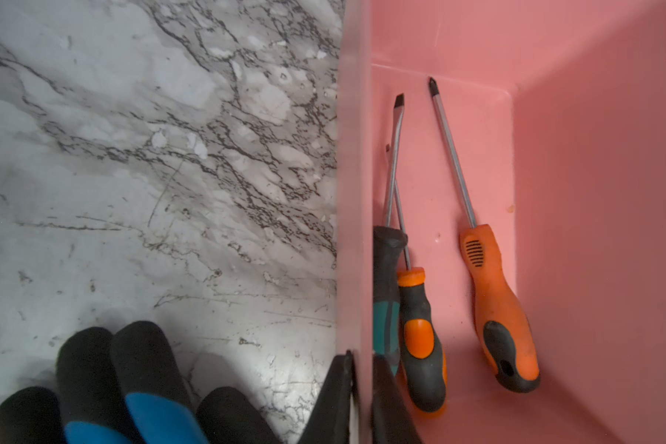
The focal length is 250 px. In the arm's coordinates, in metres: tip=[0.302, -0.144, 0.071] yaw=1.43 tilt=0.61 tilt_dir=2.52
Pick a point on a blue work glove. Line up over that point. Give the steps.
Blue work glove: pixel (115, 383)
Going straight down, the gripper lands at: (328, 322)
Error right in the picture ~ -0.095 m
Error up in the picture ~ -0.012 m
Picture right, in the arm's axes = (cos(yaw), sin(yaw)) = (cos(1.43), sin(1.43)) = (0.140, 0.990)
Picture up, in the arm's axes = (-sin(yaw), cos(yaw)) = (-0.990, 0.140)
Move = error right * picture right + error up * picture up = -0.095 * (0.140, 0.990) + (-0.012) * (-0.990, 0.140) = (-0.001, -0.096) m
Goal = tip + move = (0.302, -0.144) + (-0.001, -0.096) = (0.301, -0.240) m
Length of the move = sqrt((-0.001)**2 + (-0.096)**2) = 0.096 m
Lined up already (within 0.02 m)? 0.096 >= 0.02, so no
